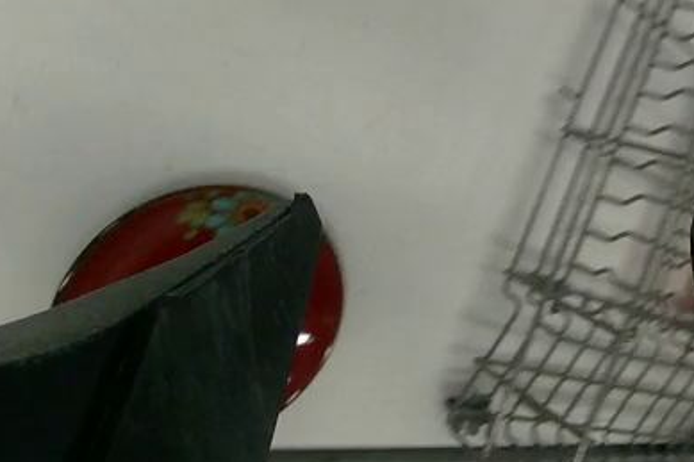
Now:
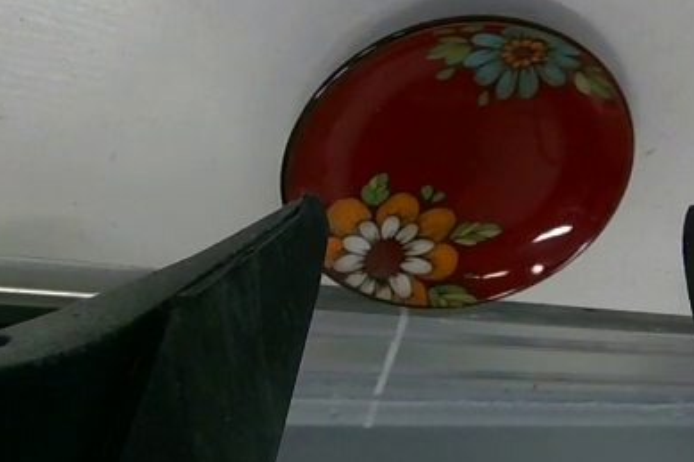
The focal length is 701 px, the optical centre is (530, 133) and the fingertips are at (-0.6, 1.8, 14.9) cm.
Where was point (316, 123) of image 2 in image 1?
[83, 277]
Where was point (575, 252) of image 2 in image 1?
[308, 383]
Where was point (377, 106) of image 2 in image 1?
[135, 262]
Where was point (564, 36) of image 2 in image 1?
[283, 199]
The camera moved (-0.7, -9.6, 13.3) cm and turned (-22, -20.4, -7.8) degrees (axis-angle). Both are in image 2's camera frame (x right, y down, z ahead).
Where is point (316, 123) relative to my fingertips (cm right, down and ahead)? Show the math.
Match in image 1: (83, 277)
Lens distortion: small
With the camera's turn undone = (83, 277) rotated by (22, 20.4, 7.8) degrees = (383, -37)
Disparity in y = -37 - 123 = -160 px
Pixels from centre = -37 - 133 = -170 px
Depth = (focal length * move down - pixels from centre * move ahead) / disparity = (701 * (-9.6) - (-170) * 13.3) / (-160) = (-6729.6 - (-2261)) / (-160) = -4468.6 / (-160) = 27.9 cm
Right of the camera = (x - centre x) * depth / focal length = (316 - 530) * 27.9 / 701 = -8.5 cm
Down from the camera = (y - centre y) * depth / focal length = (123 - 133) * 27.9 / 701 = -0.4 cm
From the fingertips = (right, down, depth) - fingertips = (-8.5, -0.4, 27.9) - (-0.6, 1.8, 14.9) = (-7.9, -2.2, 13.0) cm
Between the fingers? no
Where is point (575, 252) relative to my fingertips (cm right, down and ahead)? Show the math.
Match in image 1: (308, 383)
Lens distortion: small
With the camera's turn undone = (308, 383) rotated by (22, 20.4, 7.8) degrees = (560, 85)
Disparity in y = 85 - 252 = -167 px
Pixels from centre = 85 - 133 = -48 px
Depth = (focal length * move down - pixels from centre * move ahead) / disparity = (701 * (-9.6) - (-48) * 13.3) / (-167) = (-6729.6 - (-638.4)) / (-167) = -6091.2 / (-167) = 36.5 cm
Right of the camera = (x - centre x) * depth / focal length = (575 - 530) * 36.5 / 701 = 2.3 cm
Down from the camera = (y - centre y) * depth / focal length = (252 - 133) * 36.5 / 701 = 6.2 cm
From the fingertips = (right, down, depth) - fingertips = (2.3, 6.2, 36.5) - (-0.6, 1.8, 14.9) = (2.9, 4.4, 21.6) cm
Between the fingers? no
